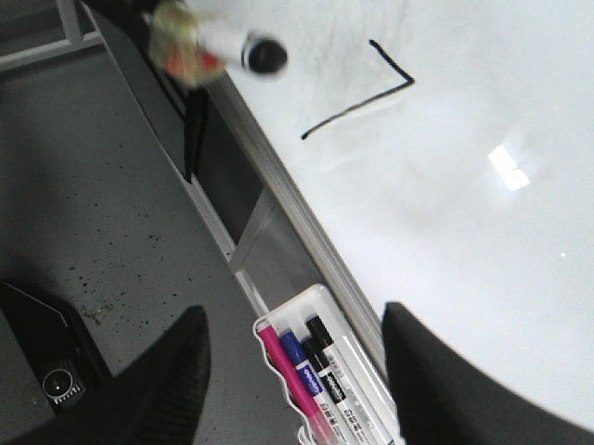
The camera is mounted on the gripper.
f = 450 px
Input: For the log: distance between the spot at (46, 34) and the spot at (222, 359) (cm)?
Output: They're about 94.2 cm apart.
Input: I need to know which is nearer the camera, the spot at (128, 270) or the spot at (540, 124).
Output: Pretty sure it's the spot at (540, 124).
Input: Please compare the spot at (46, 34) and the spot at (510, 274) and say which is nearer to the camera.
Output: That would be the spot at (510, 274).
